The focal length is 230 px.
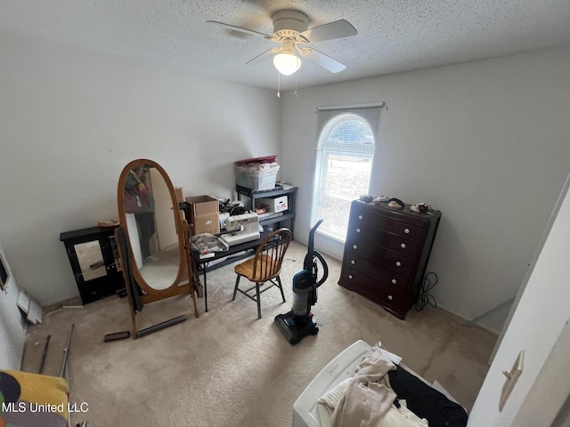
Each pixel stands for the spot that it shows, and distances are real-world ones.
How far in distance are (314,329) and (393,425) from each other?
1084 mm

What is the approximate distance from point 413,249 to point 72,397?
8.71 feet

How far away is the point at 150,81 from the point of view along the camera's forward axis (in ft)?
7.21

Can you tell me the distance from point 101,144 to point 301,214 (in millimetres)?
2497

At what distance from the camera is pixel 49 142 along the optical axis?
1860 millimetres

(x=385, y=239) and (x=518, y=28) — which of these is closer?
(x=518, y=28)

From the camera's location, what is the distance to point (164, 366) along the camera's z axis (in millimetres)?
1631

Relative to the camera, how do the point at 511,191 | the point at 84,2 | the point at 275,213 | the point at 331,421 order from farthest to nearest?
the point at 275,213 > the point at 511,191 > the point at 84,2 > the point at 331,421

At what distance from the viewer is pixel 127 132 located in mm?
2174

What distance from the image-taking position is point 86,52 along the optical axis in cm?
188

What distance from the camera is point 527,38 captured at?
4.52ft

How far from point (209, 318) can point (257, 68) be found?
2.42m

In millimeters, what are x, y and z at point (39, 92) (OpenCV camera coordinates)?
(-1920, -951, 1761)

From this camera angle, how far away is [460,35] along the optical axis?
138cm

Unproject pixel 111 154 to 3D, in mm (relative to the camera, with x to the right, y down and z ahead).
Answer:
(-1640, -561, 2131)

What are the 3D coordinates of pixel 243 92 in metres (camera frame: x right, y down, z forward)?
(-0.53, -1.55, 2.87)

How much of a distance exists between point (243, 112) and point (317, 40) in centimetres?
188

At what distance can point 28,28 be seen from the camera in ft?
4.99

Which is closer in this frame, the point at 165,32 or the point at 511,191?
the point at 165,32

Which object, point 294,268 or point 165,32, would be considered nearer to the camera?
point 165,32

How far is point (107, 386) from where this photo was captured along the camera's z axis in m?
1.48

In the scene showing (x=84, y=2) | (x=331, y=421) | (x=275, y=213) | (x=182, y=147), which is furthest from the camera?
(x=275, y=213)

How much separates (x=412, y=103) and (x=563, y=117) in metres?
1.00
